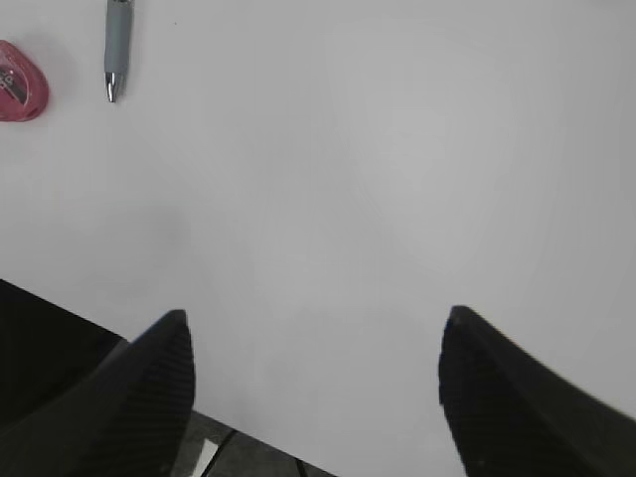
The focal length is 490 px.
Q: Quick one: depth of the pink sharpener at (20, 83)?
A: approx. 26.4 cm
Q: Which is closer: the surface at (542, 309), the surface at (47, 130)?
A: the surface at (47, 130)
Q: please estimate depth for the surface at (460, 162)
A: approx. 31.8 cm
Q: camera distance: the surface at (274, 98) less than the surface at (24, 426)? Write 1 for yes and 0 for no.
A: 0
Q: how far between the pink sharpener at (20, 83) and the surface at (274, 98)
A: approx. 13.7 cm
Q: What is the distance between the camera and the surface at (64, 106)?
A: approx. 28.3 cm
Q: The surface at (128, 317) is how far from the camera?
A: approx. 31.1 cm
